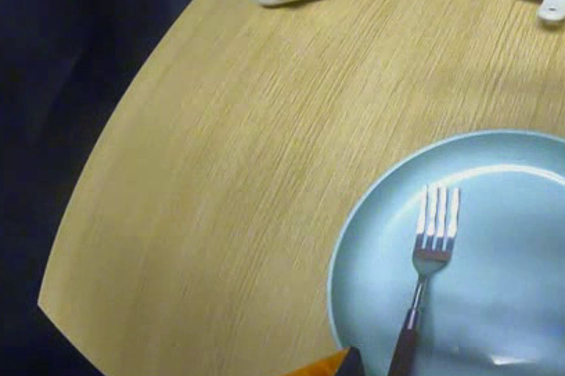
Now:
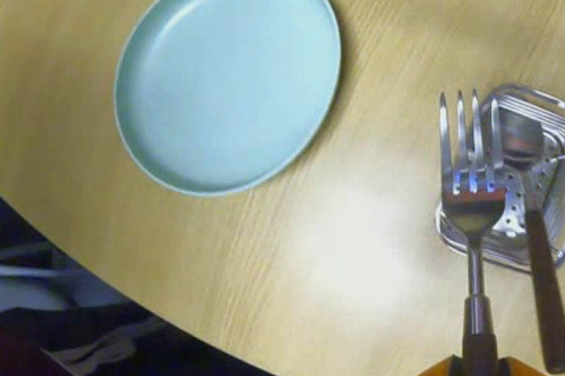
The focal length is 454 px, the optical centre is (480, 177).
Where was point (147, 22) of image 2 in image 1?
[361, 218]
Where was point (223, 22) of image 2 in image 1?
[479, 215]
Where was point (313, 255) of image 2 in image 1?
out of view
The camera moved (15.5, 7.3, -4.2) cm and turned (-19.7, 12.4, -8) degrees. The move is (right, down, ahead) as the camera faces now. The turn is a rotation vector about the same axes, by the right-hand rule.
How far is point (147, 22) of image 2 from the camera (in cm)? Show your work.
Match in image 1: (361, 218)
Lens distortion: too large to triangulate
Estimated depth ≈ 28.5 cm
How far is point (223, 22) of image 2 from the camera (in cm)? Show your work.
Match in image 1: (479, 215)
Lens distortion: too large to triangulate
Estimated depth ≈ 31.4 cm
